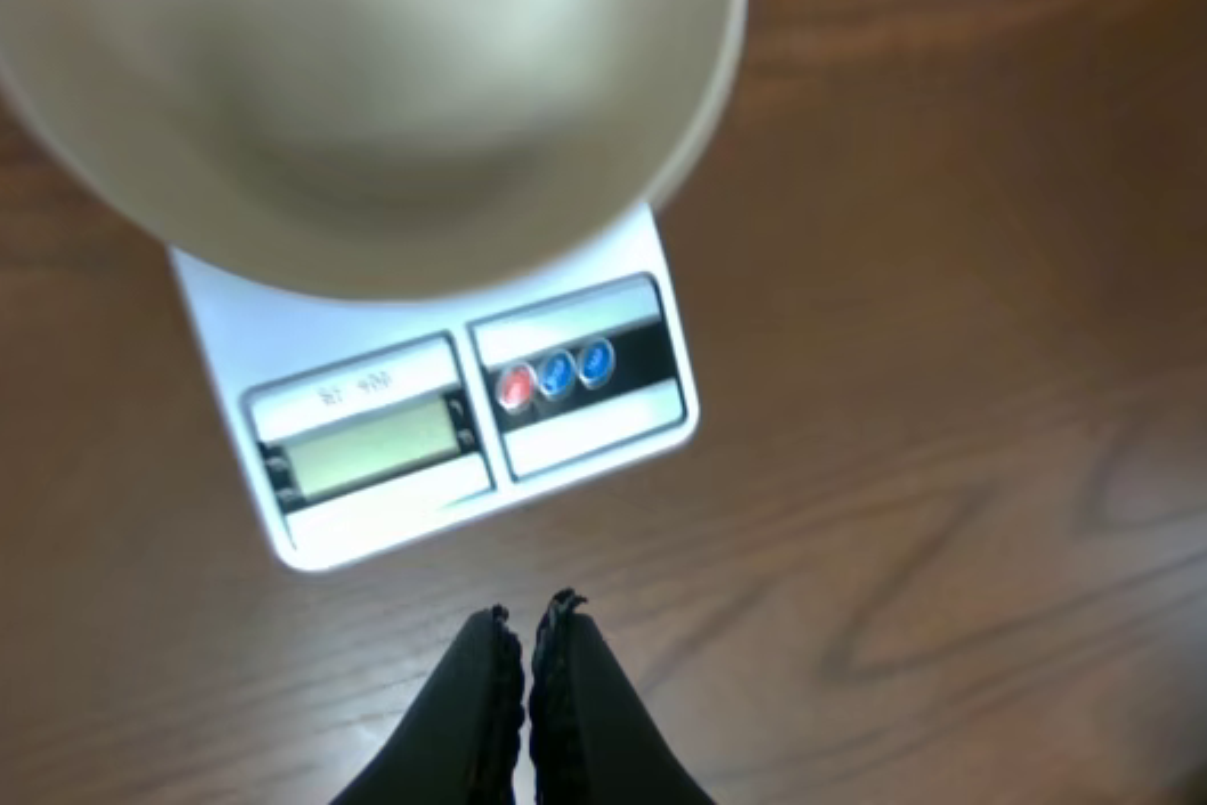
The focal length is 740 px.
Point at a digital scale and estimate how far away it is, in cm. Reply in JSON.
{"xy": [430, 409], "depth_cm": 24.0}
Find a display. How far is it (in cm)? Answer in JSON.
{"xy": [359, 452], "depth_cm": 23.5}
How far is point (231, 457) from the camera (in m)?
0.243
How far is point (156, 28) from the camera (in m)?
0.195
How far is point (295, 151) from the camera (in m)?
0.205
